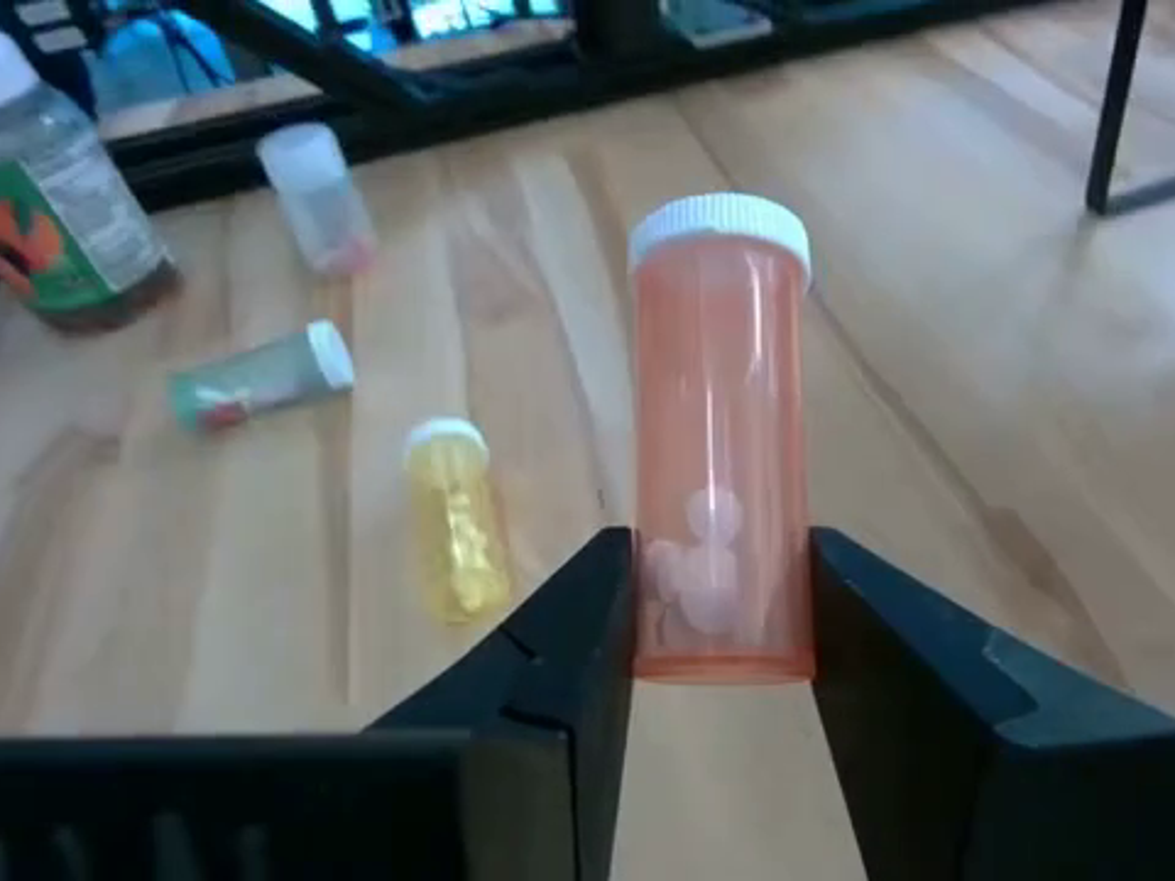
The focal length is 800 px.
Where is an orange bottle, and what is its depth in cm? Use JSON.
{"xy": [720, 441], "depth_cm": 9.4}
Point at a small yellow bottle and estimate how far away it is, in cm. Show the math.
Location: (454, 512)
Edge pixels: (438, 420), (474, 622)
Apparent span = sqrt((474 - 438)^2 + (622 - 420)^2) = 205 px
Actual span ≈ 6.5 cm
Depth = focal length * actual span / apparent span = 800 * 6.5 / 205 = 25.4 cm
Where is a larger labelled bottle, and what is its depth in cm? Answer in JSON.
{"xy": [23, 177], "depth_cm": 31.1}
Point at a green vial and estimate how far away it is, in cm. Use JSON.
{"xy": [258, 380], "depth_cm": 30.0}
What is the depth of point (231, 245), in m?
0.404
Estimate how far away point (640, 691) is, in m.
0.207
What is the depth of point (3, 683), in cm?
23.2
